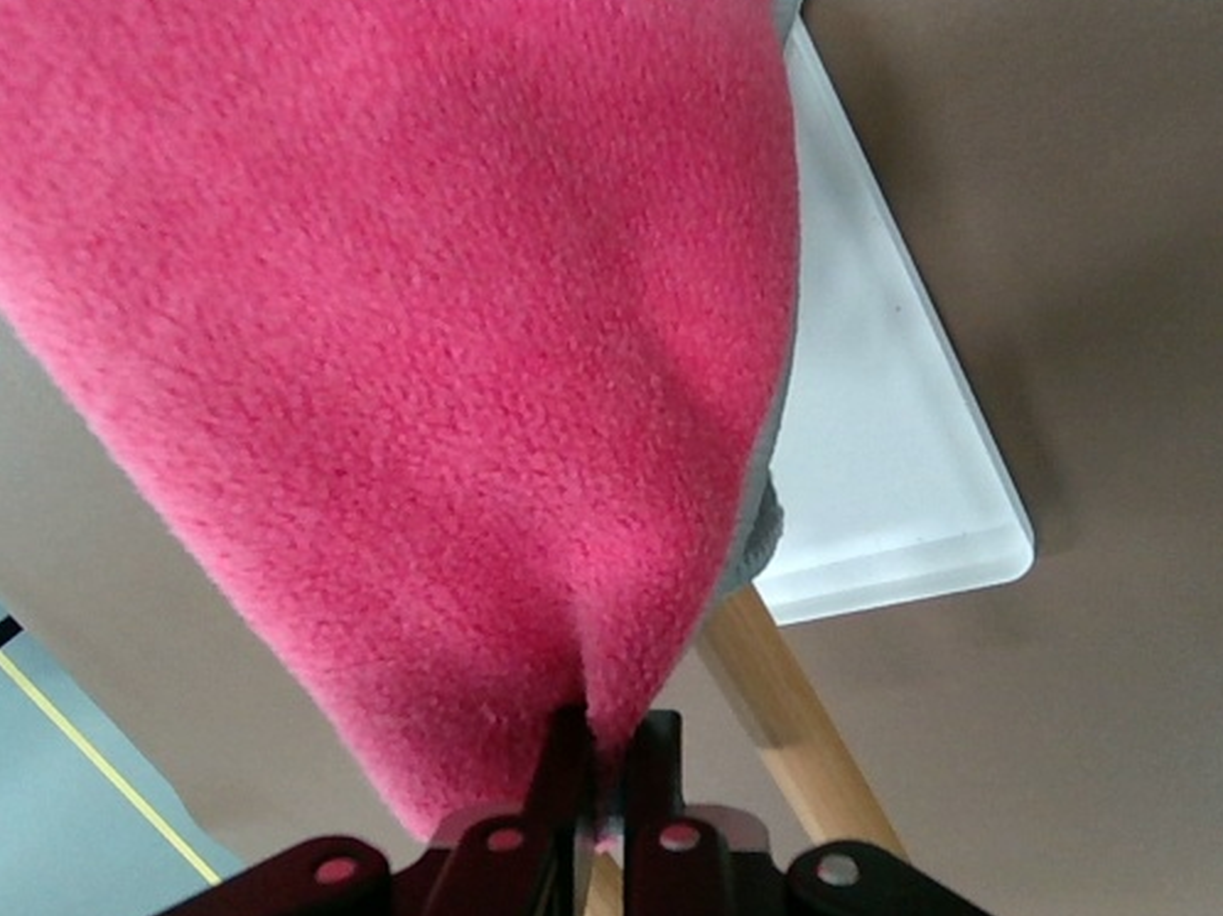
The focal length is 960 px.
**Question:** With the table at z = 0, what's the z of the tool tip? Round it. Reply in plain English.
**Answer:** To bring its tips level with the table, the hand must descend 12 cm.

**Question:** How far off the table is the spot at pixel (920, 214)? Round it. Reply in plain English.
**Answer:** The spot at pixel (920, 214) is 0 cm above the table.

